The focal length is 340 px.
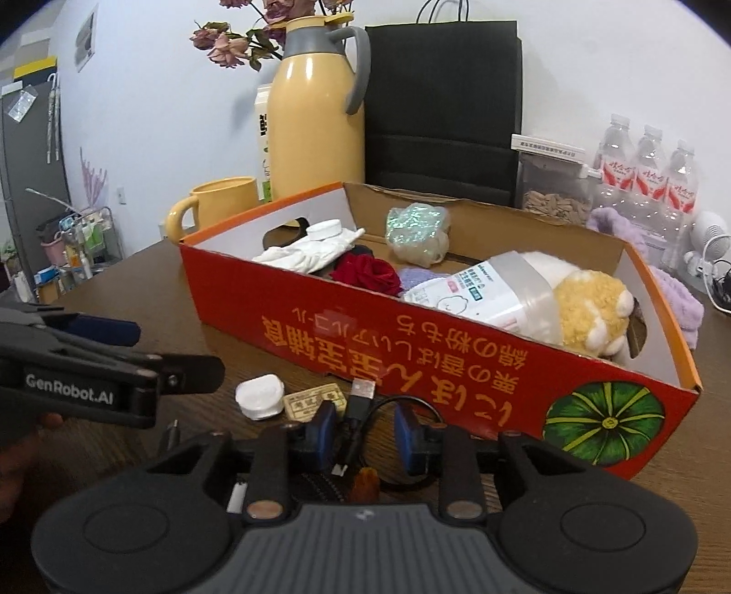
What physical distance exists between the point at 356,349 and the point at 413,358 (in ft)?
0.107

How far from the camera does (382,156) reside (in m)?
0.509

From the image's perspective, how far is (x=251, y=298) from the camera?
204 millimetres

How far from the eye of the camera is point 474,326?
0.442 ft

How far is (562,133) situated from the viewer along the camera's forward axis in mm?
429

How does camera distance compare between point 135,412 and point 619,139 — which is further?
point 619,139

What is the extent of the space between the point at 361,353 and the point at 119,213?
1.771 meters

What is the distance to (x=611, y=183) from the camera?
390mm

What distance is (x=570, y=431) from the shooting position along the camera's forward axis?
0.135m

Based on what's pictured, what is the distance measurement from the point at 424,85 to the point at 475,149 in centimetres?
13.3

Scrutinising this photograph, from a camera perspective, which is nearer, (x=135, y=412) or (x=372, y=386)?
(x=135, y=412)

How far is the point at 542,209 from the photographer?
410mm

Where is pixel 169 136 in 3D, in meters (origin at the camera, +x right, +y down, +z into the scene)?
(-0.674, -0.661, 0.877)

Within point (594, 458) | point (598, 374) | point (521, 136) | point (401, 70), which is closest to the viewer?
point (598, 374)

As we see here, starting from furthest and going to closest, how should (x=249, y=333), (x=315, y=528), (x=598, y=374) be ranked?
(x=249, y=333), (x=598, y=374), (x=315, y=528)

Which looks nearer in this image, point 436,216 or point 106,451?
point 106,451

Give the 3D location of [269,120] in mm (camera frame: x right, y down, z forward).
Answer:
(-137, -296, 401)

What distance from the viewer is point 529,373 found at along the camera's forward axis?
0.433 feet

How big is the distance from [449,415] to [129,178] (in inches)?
63.50

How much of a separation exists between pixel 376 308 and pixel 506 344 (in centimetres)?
6.1

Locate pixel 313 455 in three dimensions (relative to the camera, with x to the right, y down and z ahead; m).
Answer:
(-0.015, 0.035, 0.090)

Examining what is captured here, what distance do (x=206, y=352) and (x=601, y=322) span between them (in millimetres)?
270

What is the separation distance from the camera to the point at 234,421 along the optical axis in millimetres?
180
